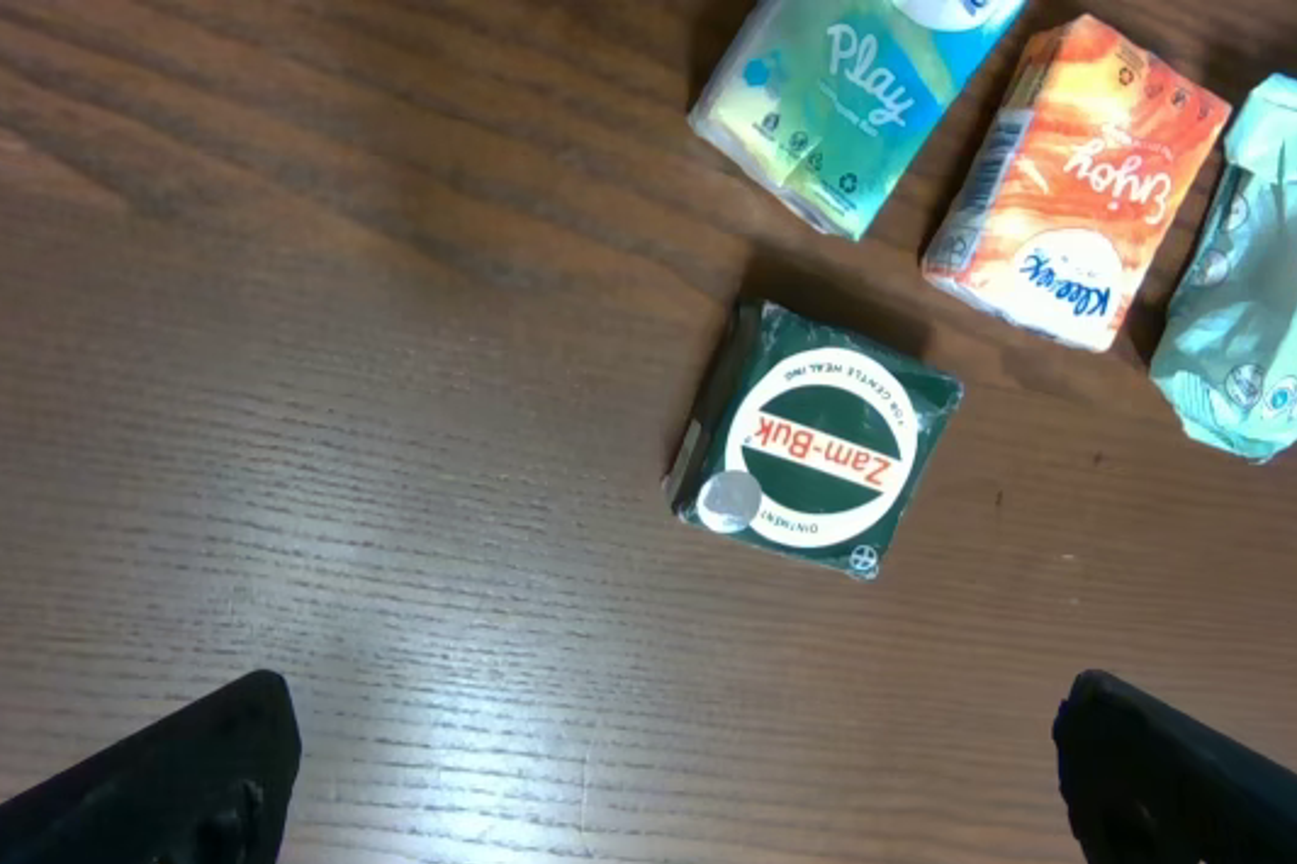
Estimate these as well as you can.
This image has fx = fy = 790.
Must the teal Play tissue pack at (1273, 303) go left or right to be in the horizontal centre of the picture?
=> left
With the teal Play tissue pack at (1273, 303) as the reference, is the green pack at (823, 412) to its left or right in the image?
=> left
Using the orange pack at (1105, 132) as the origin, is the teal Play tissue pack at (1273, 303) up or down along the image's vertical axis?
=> down
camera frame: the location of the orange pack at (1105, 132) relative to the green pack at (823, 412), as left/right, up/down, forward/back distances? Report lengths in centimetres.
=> right 7.2, up 7.2 and back 0.4
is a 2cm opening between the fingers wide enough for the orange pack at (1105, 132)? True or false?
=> False
